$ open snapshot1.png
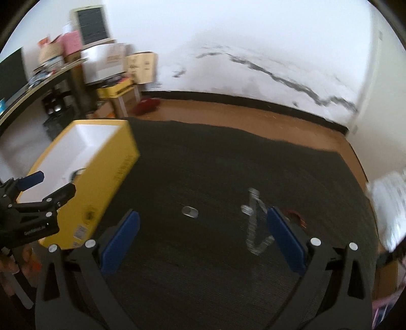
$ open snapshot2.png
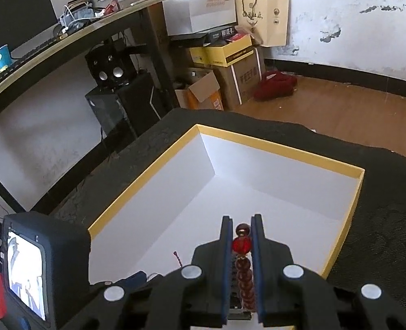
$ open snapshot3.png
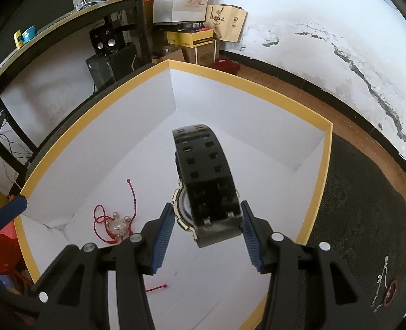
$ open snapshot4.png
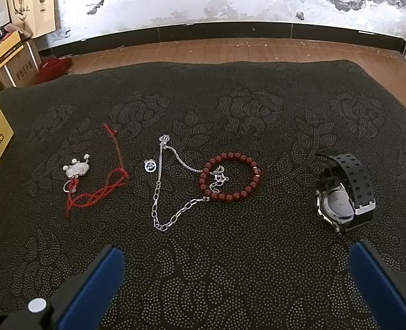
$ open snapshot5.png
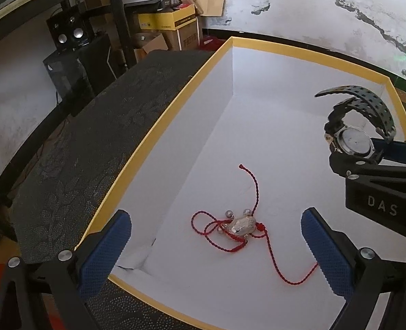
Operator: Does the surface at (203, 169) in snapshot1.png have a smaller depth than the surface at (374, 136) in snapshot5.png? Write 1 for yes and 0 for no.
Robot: 0
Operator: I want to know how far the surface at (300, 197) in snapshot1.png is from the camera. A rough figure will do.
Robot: 29 cm
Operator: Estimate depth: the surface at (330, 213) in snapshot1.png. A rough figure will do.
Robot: 25 cm
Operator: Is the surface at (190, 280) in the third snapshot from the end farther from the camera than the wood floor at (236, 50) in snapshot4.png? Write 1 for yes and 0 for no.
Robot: 0
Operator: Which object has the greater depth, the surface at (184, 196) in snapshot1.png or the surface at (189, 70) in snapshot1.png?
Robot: the surface at (189, 70) in snapshot1.png
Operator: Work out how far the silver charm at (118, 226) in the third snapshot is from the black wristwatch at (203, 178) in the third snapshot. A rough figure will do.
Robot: 16 cm
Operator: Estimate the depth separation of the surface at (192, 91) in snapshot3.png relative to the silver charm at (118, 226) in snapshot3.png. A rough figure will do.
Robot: 5 cm
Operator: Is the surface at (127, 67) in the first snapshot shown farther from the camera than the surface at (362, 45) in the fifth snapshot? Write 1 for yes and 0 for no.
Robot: 1
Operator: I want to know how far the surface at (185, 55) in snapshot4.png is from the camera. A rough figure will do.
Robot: 142 cm
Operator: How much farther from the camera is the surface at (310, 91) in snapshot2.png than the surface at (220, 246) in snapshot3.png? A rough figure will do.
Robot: 120 cm
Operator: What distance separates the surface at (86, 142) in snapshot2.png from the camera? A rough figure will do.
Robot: 134 cm
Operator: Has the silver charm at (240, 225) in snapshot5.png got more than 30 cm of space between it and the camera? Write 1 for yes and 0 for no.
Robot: 0
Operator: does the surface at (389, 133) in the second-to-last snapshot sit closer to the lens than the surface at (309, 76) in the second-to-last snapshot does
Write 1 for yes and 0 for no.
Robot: 1
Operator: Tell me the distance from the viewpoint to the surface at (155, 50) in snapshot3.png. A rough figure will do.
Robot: 105 cm
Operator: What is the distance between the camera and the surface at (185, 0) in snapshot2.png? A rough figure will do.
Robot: 106 cm
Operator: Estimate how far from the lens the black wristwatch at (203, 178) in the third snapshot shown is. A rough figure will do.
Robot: 8 cm
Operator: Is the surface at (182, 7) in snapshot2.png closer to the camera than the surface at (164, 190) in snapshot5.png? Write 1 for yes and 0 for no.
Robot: 0
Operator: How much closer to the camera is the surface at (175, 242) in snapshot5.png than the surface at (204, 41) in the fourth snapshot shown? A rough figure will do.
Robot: 130 cm
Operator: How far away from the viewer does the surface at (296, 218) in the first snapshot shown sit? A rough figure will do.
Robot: 26 cm
